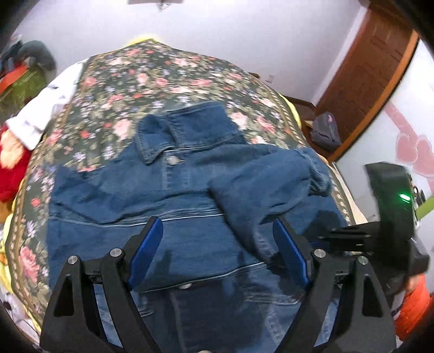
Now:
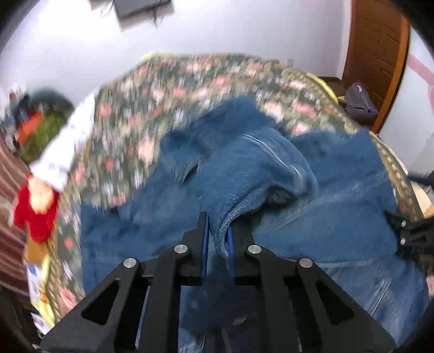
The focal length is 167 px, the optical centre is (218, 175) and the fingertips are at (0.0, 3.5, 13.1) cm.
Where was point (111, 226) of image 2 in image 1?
[81, 189]
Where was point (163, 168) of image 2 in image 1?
[136, 146]
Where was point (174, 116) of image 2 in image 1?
[153, 102]
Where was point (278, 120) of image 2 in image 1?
[241, 128]
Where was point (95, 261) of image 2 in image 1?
[61, 221]
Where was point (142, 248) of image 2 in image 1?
[106, 215]
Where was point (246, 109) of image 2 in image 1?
[217, 113]
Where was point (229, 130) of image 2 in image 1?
[200, 127]
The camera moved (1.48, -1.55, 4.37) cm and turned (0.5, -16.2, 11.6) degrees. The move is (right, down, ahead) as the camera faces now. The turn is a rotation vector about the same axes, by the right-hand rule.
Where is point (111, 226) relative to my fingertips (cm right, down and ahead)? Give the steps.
In image 1: (81, 189)
Lens distortion: too large to triangulate
Estimated depth ~ 19.9 cm
Right of the camera ~ -15.6 cm
Down from the camera ~ 7.6 cm
From the fingertips = (right, down, depth) - fingertips = (-15.6, 7.6, 19.9) - (0.0, 3.5, 13.1) = (-15.6, 4.1, 6.8) cm
Between the fingers? no
